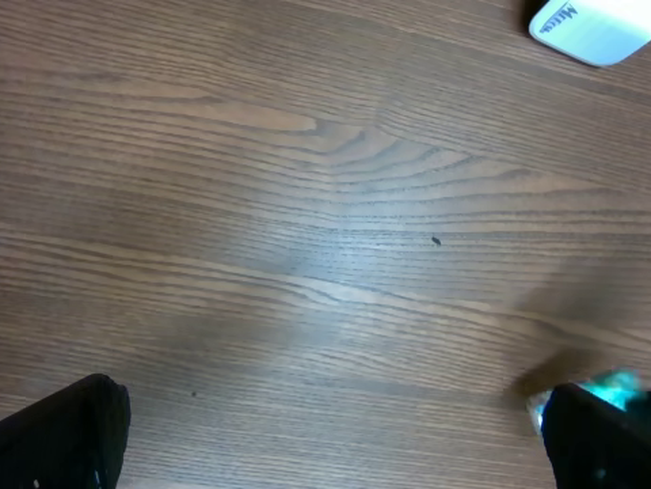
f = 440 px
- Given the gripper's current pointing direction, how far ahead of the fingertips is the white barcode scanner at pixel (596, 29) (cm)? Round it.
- 31 centimeters.
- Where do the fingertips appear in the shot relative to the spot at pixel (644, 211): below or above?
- Below.
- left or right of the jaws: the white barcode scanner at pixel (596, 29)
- Right.
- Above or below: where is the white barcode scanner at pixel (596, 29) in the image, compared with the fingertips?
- Above.
